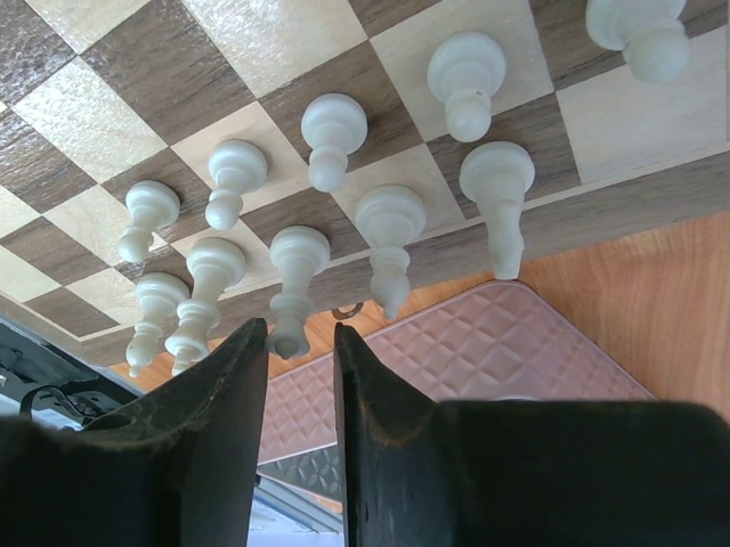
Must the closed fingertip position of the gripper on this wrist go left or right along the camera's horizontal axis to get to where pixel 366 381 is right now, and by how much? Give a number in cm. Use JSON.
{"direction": "right", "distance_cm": 2.1}

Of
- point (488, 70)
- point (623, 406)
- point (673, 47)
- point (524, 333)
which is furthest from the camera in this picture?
point (524, 333)

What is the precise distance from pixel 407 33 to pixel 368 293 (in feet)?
0.304

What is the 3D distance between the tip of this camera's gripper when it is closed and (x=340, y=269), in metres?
0.028

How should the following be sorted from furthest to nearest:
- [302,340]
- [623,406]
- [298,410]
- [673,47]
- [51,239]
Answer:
1. [298,410]
2. [51,239]
3. [302,340]
4. [673,47]
5. [623,406]

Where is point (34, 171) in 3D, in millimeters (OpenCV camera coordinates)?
(-100, -31, 138)

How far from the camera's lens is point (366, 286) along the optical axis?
17.2cm

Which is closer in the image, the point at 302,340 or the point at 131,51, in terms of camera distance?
the point at 131,51

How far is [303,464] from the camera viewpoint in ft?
0.977

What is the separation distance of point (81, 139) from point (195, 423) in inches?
3.87

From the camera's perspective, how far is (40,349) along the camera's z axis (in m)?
0.288

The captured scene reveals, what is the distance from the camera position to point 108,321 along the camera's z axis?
20.5cm

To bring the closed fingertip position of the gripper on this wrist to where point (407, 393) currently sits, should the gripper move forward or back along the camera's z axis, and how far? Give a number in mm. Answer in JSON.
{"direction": "back", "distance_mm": 58}

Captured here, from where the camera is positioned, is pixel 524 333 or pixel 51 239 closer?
pixel 51 239

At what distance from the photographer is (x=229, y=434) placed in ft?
0.292

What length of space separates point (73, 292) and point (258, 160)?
0.379 ft

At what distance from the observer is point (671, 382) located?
0.257 metres

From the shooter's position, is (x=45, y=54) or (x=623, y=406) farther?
(x=45, y=54)

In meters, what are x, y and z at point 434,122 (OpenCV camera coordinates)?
(0.016, -0.036, 0.119)

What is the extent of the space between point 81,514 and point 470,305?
0.177 m

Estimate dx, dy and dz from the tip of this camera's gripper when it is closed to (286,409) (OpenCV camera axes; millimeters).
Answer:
(-22, 56, 113)

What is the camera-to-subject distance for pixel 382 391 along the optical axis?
0.090m

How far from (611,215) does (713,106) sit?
1.37 inches

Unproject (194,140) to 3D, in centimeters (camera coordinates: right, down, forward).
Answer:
(-4.6, -3.5, 12.6)

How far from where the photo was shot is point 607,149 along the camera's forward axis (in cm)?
12.3

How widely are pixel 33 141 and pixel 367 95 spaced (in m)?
0.096

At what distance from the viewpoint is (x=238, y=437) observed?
0.329 feet
